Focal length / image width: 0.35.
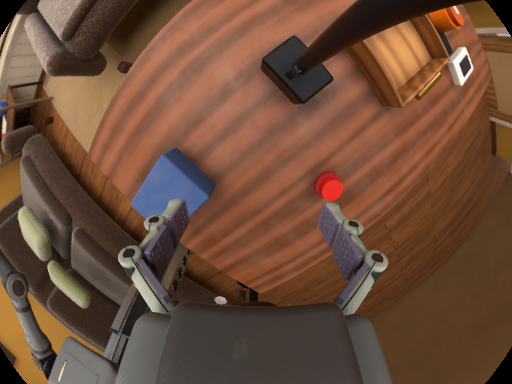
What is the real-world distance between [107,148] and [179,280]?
2.448ft

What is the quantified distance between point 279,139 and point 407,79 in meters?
0.291

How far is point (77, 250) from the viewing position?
32.36 inches

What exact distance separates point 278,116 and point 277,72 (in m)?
0.085

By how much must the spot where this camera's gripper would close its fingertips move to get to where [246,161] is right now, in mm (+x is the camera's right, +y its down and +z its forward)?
(-14, -67, 159)

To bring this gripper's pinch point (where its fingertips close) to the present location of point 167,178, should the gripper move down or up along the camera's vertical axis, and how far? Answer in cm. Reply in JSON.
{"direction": "up", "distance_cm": 3.7}

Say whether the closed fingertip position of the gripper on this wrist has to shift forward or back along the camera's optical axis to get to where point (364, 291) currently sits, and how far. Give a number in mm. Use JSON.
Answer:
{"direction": "back", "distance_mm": 72}

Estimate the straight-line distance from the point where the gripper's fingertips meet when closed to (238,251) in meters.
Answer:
0.279

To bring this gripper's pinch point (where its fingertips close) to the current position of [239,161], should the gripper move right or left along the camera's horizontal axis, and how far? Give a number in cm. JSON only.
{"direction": "left", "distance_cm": 2.6}

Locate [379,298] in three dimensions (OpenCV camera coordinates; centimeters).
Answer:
(197.6, 170.4, 205.1)

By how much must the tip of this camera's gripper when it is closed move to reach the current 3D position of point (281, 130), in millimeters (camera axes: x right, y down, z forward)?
(42, -115, 136)

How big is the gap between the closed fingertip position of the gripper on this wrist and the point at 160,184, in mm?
190

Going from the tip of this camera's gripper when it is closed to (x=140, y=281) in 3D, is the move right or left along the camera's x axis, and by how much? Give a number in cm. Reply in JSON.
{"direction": "left", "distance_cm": 5.4}

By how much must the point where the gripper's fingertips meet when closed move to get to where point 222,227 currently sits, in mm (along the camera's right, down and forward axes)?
(-67, 56, 219)

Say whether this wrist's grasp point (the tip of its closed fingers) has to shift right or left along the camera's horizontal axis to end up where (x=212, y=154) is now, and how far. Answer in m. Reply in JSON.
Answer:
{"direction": "left", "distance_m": 0.071}

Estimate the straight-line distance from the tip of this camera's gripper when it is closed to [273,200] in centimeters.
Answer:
19.5

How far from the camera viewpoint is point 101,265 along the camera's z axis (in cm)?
86.8

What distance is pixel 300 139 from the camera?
0.922 ft

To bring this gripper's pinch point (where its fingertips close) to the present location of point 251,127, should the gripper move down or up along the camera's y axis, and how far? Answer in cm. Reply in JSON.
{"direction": "up", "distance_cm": 11.8}

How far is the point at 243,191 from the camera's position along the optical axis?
0.322 metres
